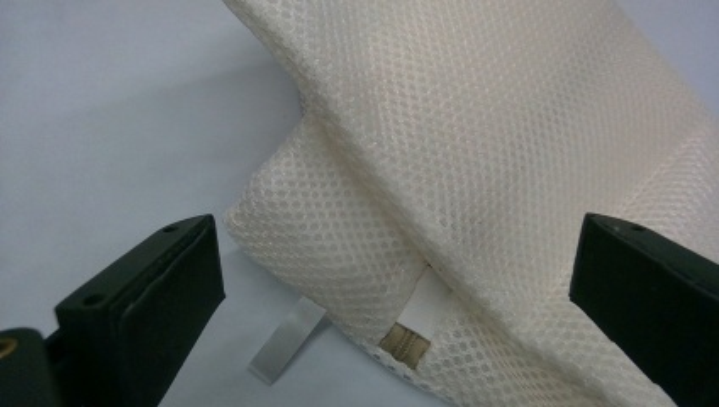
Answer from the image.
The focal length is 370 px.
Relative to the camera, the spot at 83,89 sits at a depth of 186 mm.
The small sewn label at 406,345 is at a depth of 148 mm.
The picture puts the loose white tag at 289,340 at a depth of 144 mm.
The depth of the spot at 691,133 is 231 mm.
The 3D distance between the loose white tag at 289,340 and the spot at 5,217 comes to 127 mm.
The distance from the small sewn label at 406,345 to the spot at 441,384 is 20 mm.
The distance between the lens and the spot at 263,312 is 149 mm.
